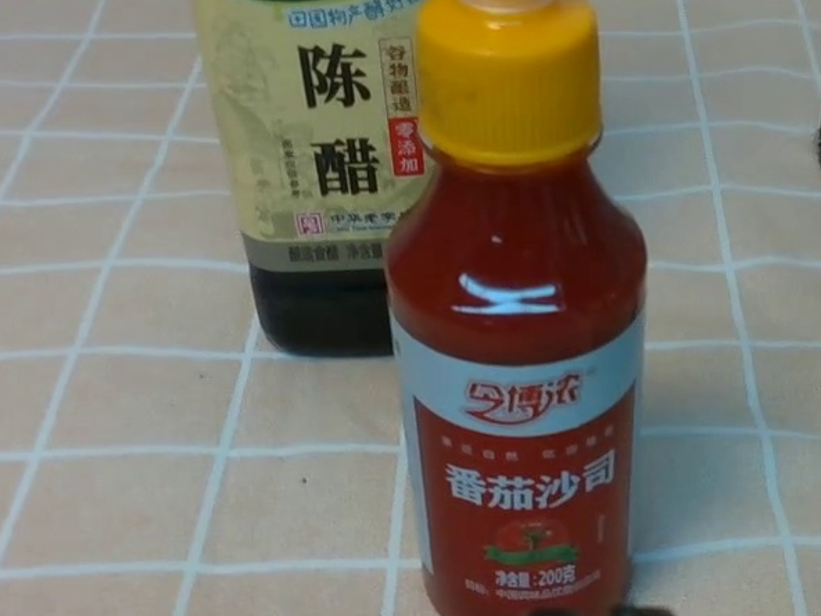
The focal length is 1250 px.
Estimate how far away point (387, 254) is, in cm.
22.6
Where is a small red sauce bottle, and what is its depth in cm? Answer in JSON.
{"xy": [515, 246], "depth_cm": 20.7}
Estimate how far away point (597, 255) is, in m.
0.212
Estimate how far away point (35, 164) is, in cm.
43.0
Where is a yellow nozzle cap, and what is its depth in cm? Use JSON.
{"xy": [508, 28], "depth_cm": 18.7}
